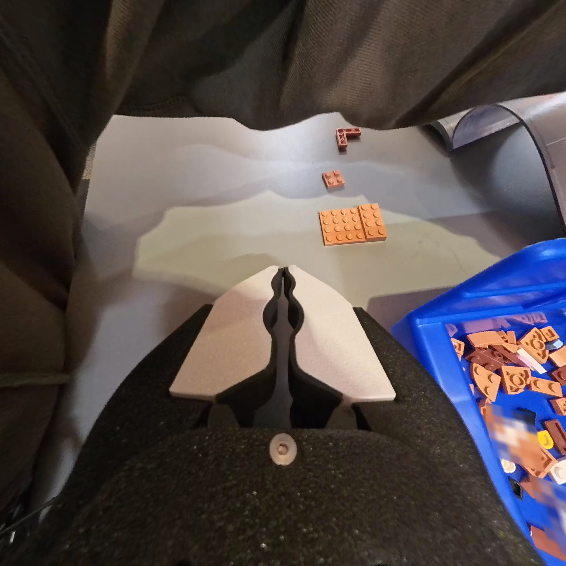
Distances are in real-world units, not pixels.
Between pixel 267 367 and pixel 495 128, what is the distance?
1.008ft

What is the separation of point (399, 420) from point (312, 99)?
111 mm

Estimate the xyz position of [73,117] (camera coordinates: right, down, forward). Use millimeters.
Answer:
(-87, -69, 99)

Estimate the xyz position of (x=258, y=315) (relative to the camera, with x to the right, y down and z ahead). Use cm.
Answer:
(-0.9, 1.3, 9.1)

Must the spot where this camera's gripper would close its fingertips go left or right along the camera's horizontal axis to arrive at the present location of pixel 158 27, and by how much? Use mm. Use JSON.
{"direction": "left", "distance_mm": 41}

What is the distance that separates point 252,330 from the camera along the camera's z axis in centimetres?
8.4

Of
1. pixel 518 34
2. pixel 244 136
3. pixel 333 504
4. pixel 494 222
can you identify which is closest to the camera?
pixel 333 504

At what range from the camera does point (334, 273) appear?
180 mm

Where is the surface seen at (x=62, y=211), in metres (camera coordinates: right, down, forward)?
(-0.126, -0.041, 0.136)

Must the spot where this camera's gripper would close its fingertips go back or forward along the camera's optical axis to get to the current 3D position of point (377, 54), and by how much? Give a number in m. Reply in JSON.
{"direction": "back", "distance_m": 0.069}

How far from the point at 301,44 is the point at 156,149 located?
0.219 m

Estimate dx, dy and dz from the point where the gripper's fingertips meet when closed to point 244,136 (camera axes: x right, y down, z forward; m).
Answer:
(-0.039, -0.140, 0.096)

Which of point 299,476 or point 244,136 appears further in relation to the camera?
point 244,136

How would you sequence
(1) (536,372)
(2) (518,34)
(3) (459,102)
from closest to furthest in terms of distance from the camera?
1. (2) (518,34)
2. (3) (459,102)
3. (1) (536,372)

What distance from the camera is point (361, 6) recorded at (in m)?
0.074

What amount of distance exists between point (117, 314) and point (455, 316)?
8.25 inches

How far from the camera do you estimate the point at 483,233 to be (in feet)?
0.623

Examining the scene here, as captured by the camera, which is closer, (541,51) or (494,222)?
(541,51)

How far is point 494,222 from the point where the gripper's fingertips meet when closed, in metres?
0.184

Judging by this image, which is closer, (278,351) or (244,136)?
(278,351)

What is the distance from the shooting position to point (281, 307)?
0.169 metres

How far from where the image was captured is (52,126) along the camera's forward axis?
0.102 meters

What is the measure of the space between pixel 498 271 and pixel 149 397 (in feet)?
0.371

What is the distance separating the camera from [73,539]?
38mm

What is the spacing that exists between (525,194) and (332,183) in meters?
0.165

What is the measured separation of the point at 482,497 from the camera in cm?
4.7

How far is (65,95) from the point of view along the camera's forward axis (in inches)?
3.57
